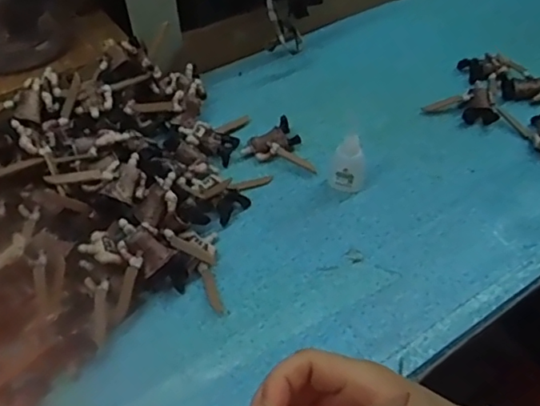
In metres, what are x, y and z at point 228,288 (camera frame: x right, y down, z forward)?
(-0.035, 0.072, 0.451)

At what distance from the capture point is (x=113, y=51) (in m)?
0.548

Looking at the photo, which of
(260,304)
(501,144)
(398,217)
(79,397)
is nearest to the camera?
(79,397)

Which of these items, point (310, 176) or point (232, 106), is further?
point (232, 106)

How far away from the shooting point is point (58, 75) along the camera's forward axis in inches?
20.78

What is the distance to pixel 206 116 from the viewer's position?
594 mm

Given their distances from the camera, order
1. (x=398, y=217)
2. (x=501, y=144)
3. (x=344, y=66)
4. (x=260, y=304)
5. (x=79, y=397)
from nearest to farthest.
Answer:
(x=79, y=397)
(x=260, y=304)
(x=398, y=217)
(x=501, y=144)
(x=344, y=66)

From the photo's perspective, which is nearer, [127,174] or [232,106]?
[127,174]

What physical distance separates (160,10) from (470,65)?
0.382 m

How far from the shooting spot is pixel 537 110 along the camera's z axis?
1.998 ft

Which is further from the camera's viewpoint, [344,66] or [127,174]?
[344,66]

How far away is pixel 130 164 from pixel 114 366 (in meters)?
0.170

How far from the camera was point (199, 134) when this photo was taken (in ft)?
1.783

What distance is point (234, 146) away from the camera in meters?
0.553

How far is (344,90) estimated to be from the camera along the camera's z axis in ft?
2.038

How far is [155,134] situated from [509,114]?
396 millimetres

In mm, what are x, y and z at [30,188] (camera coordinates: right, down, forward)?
(-215, -13, 481)

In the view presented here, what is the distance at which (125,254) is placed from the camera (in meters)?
0.423

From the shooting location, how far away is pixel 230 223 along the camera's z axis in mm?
500

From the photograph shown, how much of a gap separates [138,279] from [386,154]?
11.25 inches

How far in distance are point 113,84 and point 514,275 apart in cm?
42.4

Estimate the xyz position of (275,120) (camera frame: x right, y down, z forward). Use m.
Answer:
(0.006, -0.089, 0.567)

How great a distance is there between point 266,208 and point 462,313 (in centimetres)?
19.8
